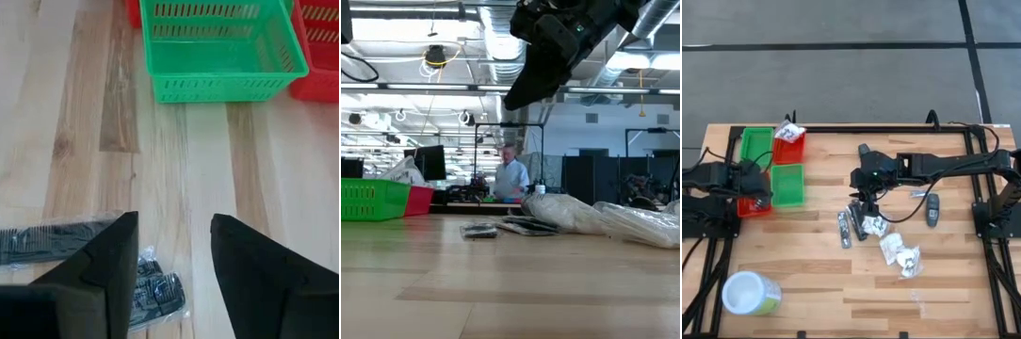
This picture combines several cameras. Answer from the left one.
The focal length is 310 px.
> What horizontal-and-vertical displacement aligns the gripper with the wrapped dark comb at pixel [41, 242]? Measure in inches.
left 3.9, down 3.6
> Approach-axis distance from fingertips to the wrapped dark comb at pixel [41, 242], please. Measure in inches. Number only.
4.8
